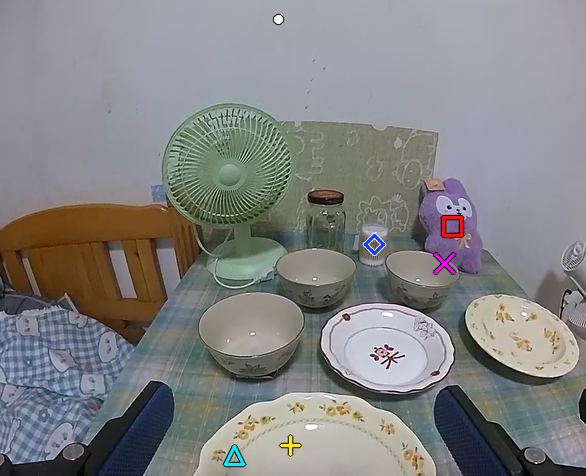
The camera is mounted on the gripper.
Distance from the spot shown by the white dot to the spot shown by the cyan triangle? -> My estimate is 76.4 centimeters.
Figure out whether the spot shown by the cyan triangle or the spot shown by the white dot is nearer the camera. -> The spot shown by the cyan triangle, by the look of it.
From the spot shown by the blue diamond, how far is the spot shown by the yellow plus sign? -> Around 44.0 centimeters.
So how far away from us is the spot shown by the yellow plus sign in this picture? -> I'd estimate 26.3 centimeters.
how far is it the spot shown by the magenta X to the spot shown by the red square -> About 14.2 centimeters.
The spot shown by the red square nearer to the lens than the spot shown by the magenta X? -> No.
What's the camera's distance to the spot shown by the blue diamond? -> Its depth is about 62.5 centimeters.
